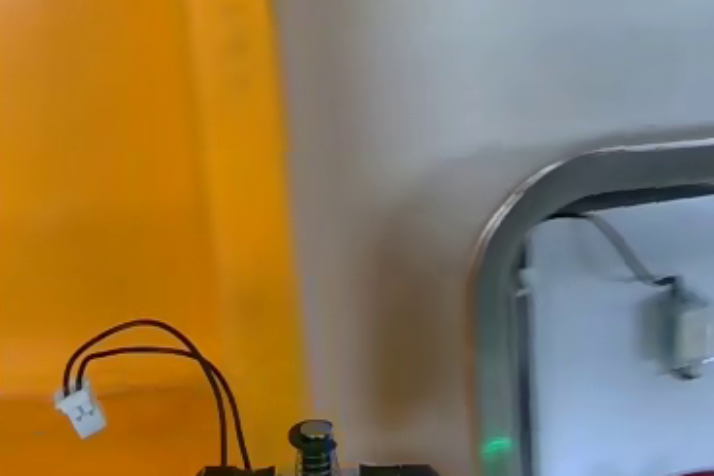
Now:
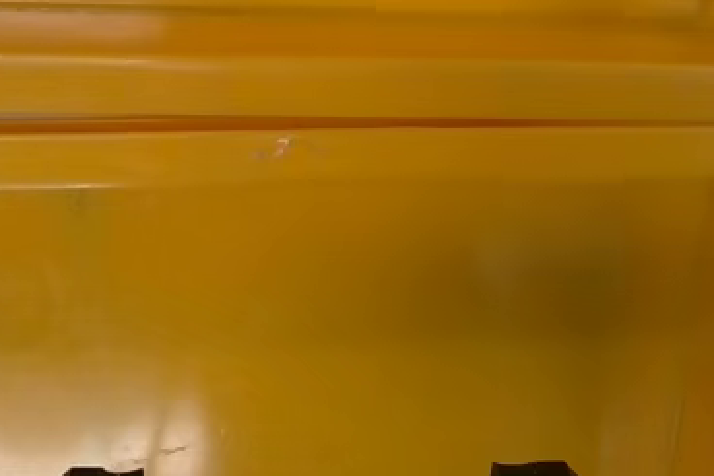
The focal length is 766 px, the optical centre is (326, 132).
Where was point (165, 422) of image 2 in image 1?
out of view
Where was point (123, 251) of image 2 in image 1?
out of view
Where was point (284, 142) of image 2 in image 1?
out of view
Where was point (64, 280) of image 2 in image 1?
out of view
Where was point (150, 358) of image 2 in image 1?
out of view
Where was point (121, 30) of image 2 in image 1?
out of view
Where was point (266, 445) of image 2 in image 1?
out of view
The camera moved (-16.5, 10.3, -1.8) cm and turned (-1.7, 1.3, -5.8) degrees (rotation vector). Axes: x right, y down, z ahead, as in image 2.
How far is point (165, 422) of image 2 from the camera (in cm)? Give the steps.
Match in image 1: out of view, so can't triangulate
Depth ~ 28.2 cm
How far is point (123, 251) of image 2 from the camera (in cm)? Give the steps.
Match in image 1: out of view, so can't triangulate
Depth ~ 26.4 cm
